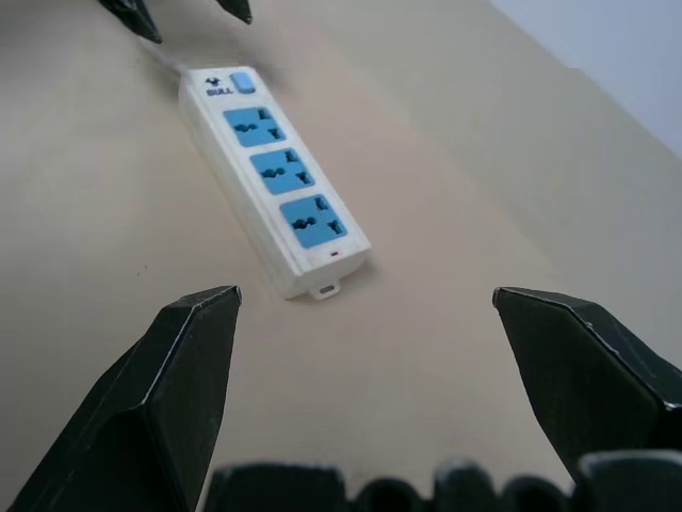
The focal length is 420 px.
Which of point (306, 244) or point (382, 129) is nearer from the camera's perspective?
point (306, 244)

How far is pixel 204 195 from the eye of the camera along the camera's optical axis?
274 millimetres

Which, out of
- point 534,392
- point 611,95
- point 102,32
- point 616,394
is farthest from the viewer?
point 611,95

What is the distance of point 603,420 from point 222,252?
22.3 cm

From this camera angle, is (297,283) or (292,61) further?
(292,61)

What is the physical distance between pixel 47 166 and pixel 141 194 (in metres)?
0.06

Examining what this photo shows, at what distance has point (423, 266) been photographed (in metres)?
0.31

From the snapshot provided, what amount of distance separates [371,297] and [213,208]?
0.12 m

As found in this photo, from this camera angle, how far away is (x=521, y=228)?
37.3 centimetres

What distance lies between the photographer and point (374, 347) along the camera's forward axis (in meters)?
0.26

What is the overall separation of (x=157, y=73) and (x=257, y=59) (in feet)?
0.29

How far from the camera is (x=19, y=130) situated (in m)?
0.25

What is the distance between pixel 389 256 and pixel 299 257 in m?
0.09

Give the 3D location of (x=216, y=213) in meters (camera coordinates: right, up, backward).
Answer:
(-0.076, 0.027, -0.270)

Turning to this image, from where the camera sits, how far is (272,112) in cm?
29.0

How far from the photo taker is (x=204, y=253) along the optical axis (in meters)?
0.25

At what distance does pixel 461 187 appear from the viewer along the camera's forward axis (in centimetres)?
37.5

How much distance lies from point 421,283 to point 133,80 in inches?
10.05

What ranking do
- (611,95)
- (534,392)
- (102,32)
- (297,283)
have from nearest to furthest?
(534,392) < (297,283) < (102,32) < (611,95)

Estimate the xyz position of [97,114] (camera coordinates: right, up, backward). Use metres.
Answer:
(-0.160, 0.095, -0.279)

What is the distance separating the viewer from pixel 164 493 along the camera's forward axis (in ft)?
0.20

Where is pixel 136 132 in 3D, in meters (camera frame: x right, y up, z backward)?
(-0.134, 0.083, -0.281)

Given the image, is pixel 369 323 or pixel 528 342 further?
pixel 369 323
